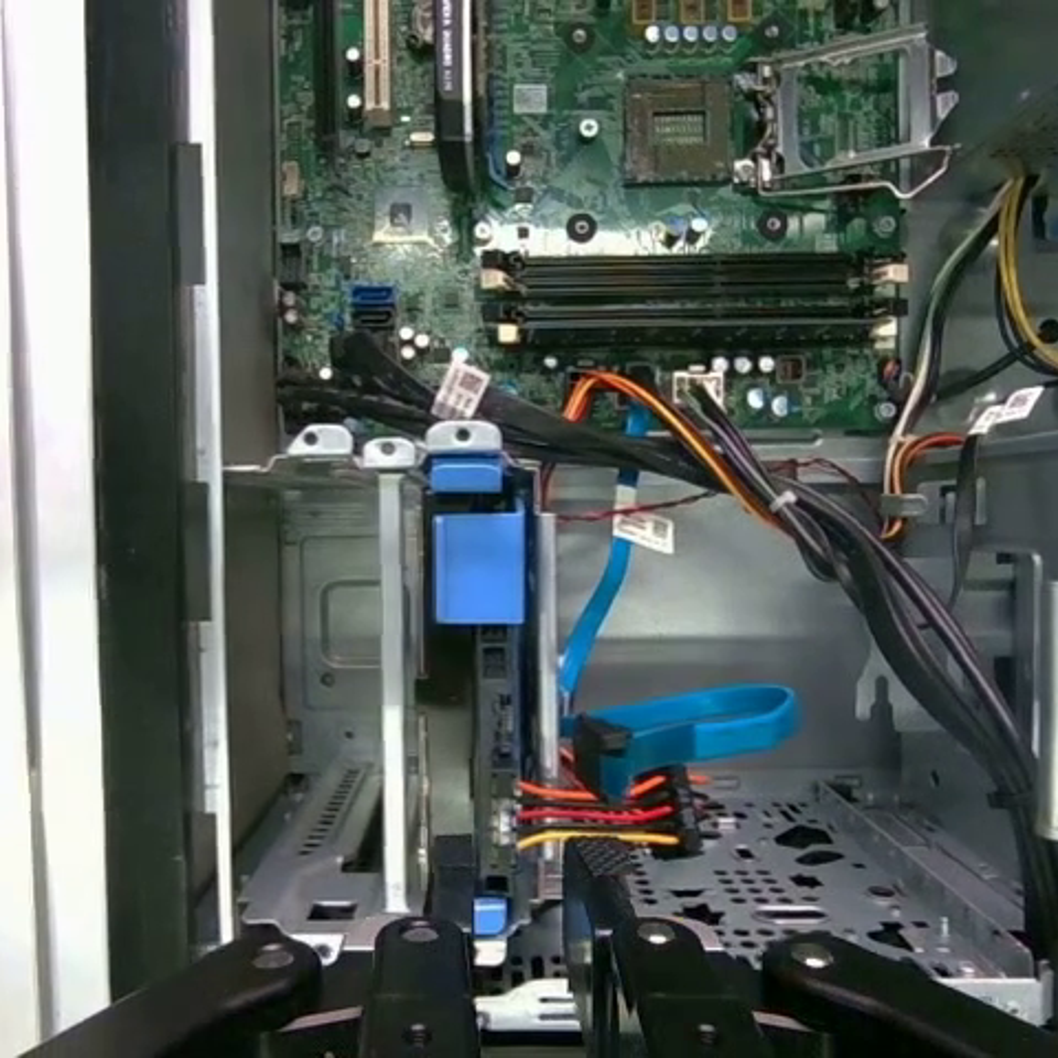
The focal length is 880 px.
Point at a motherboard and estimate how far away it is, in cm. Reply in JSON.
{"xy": [523, 197], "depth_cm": 34.4}
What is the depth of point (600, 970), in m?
0.120
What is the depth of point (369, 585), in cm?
36.2
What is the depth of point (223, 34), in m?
0.273
